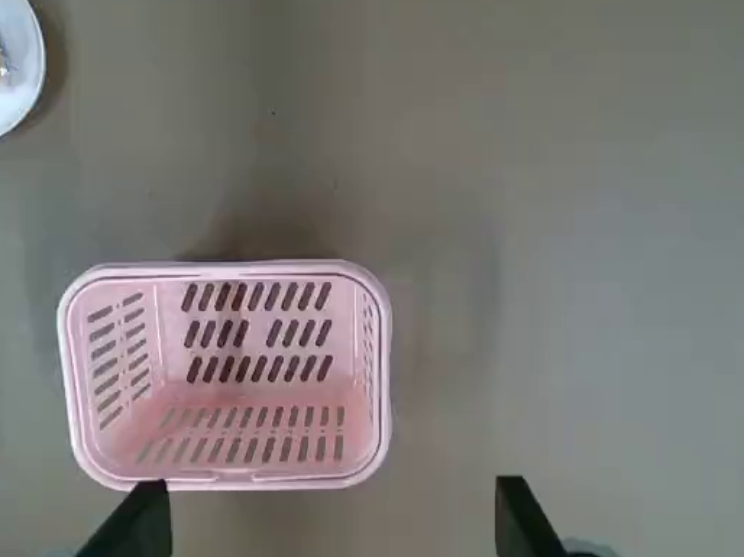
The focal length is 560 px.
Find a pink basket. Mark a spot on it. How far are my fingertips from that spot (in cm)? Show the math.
Where the fingertips would meet: at (337, 481), depth ≈ 15.6 cm
Pink basket: at (216, 376), depth ≈ 62.5 cm
Ahead = object depth - fingertip depth = 62.5 - 15.6 = 46.9 cm
Right of the fingertips ≈ -16.0 cm
Down from the fingertips ≈ 4.8 cm
Total distance = √(ahead² + right² + down²) = √(46.9² + (-16.0)² + 4.8²) = 49.8 cm
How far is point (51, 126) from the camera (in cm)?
57.6
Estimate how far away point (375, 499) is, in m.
0.654
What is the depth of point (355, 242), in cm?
59.8
